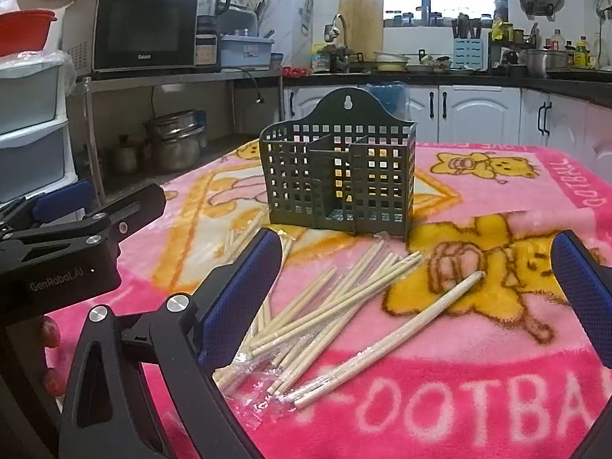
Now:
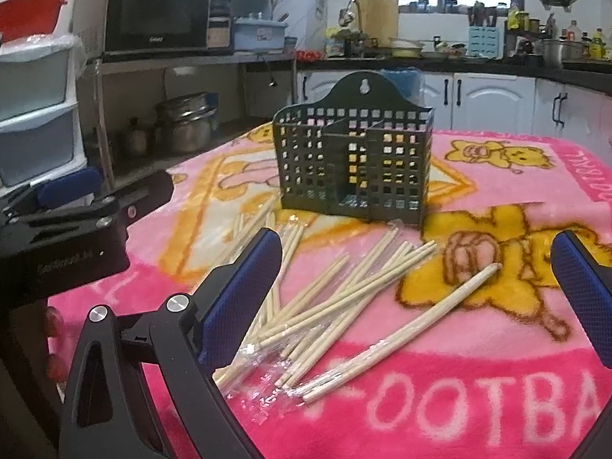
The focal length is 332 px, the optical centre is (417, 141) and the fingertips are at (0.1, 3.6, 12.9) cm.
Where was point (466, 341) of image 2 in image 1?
[452, 346]
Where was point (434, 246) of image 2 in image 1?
[419, 257]
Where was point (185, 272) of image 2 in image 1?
[178, 286]
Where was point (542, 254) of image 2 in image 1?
[526, 262]
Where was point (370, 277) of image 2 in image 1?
[357, 287]
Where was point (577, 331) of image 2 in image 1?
[563, 334]
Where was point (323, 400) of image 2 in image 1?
[313, 405]
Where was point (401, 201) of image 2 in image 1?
[386, 214]
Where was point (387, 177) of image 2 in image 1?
[372, 191]
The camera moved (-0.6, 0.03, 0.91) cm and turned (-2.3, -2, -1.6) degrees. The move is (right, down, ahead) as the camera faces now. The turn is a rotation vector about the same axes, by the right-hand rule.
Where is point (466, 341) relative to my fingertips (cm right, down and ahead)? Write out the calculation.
In image 1: (452, 346)
Lens distortion: too large to triangulate
Estimated depth ≈ 18.8 cm
Right of the camera ≈ 3.2 cm
Down from the camera ≈ 13.1 cm
Offset = (right, down, depth) − fingertips = (3.2, 13.1, 18.8) − (0.1, 3.6, 12.9) = (3.1, 9.5, 5.9) cm
Between the fingers? no
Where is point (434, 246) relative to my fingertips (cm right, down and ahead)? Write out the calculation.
In image 1: (419, 257)
Lens distortion: small
Corrected for the turn = (419, 257) rotated by (2.3, 2, 1.6) degrees = (427, 242)
Shift in x = 427 − 434 = -7 px, too small to triangulate
Estimated depth ≈ 30.5 cm
Right of the camera ≈ 1.6 cm
Down from the camera ≈ 10.0 cm
Offset = (right, down, depth) − fingertips = (1.6, 10.0, 30.5) − (0.1, 3.6, 12.9) = (1.5, 6.4, 17.6) cm
Between the fingers? no
